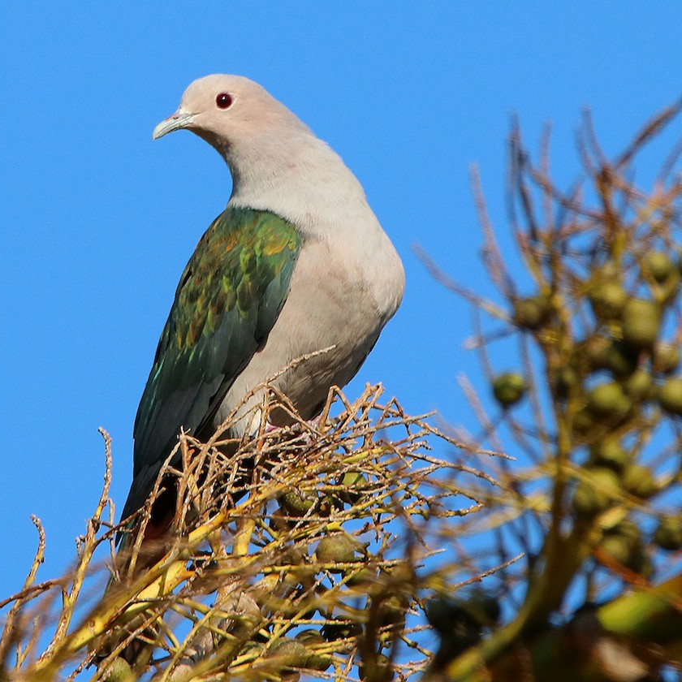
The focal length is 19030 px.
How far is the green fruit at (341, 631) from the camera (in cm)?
1077.0
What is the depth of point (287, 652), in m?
10.736
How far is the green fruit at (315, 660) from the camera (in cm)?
1074.9
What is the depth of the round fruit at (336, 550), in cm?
1075.3
